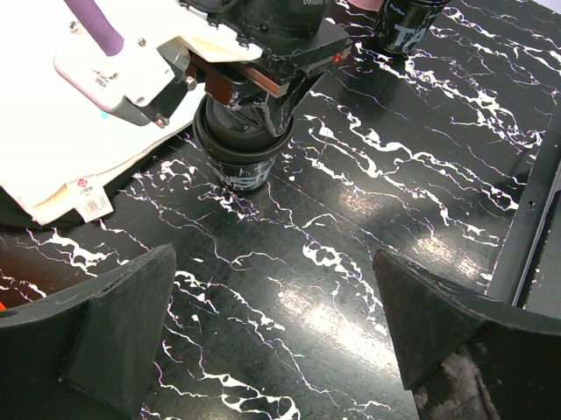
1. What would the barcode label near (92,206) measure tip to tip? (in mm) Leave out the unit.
45
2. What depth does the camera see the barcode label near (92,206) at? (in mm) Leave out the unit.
360
